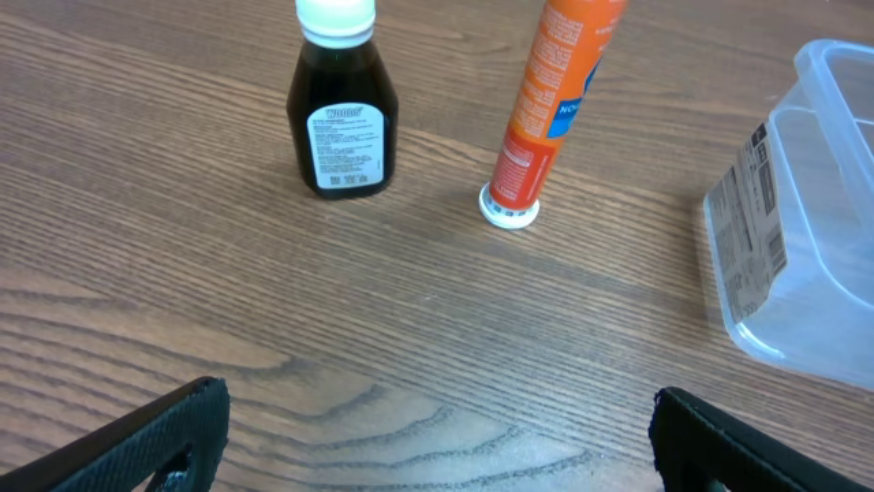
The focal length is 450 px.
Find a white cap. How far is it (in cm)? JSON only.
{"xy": [337, 21], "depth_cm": 16.7}
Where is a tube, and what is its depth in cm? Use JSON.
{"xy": [578, 21], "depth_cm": 15.3}
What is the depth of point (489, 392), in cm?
19.7
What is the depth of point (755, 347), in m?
0.21
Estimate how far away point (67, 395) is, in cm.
17.7
